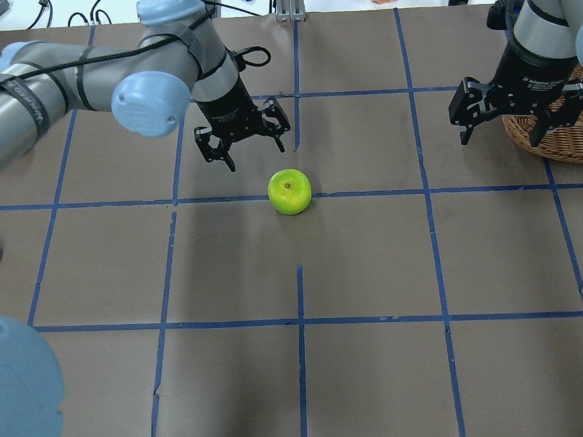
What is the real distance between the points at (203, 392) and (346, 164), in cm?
49.0
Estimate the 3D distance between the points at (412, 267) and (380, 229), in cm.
8.9
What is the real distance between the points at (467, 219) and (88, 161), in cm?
76.3
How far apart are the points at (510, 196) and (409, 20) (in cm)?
47.0
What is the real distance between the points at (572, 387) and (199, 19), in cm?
77.8
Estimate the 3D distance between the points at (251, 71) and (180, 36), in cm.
50.5
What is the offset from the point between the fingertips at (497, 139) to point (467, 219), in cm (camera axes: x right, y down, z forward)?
4.4, 11.8, 21.8
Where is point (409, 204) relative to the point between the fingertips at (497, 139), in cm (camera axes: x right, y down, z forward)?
-5.8, 9.0, 23.8
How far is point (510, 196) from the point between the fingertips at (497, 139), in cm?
27.9
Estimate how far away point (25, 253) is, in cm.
86.9
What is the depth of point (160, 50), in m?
0.51
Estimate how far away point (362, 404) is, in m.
0.72
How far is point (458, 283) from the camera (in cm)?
79.9
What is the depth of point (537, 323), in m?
0.77
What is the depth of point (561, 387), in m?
0.72
